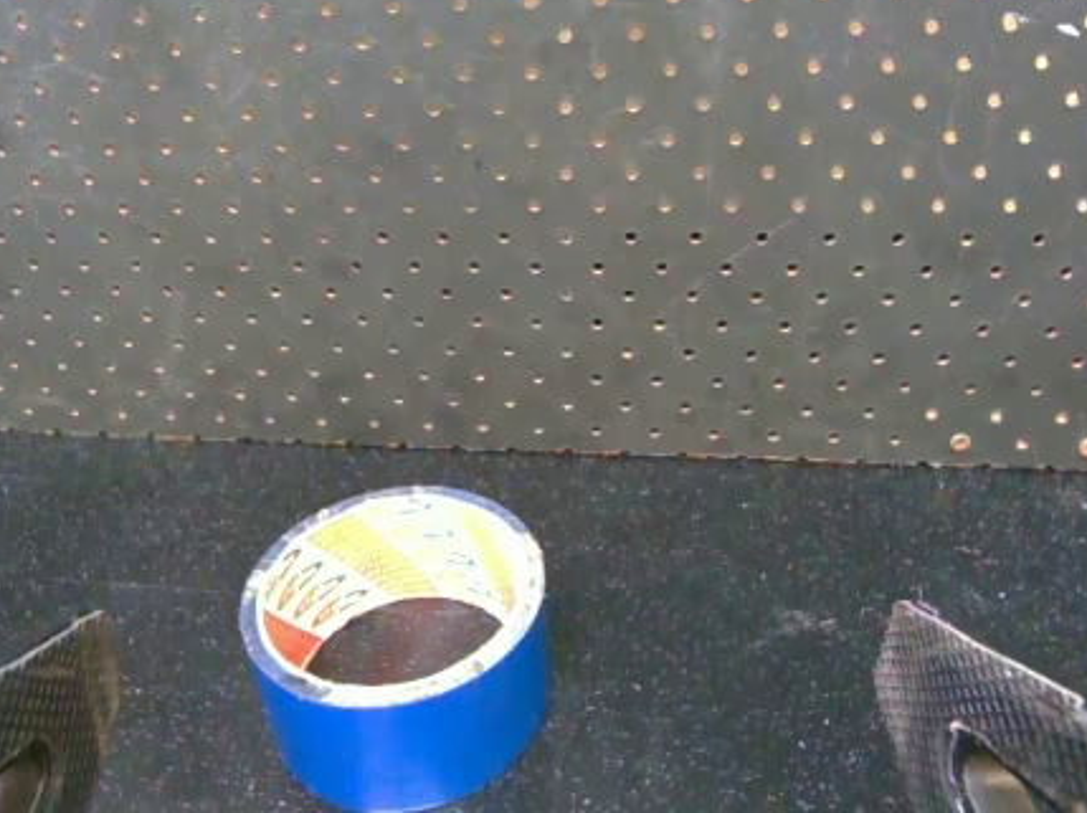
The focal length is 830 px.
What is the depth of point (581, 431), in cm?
37.9
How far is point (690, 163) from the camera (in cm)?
32.1
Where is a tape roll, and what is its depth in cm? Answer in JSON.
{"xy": [419, 712], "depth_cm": 22.5}
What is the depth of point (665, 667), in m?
0.280
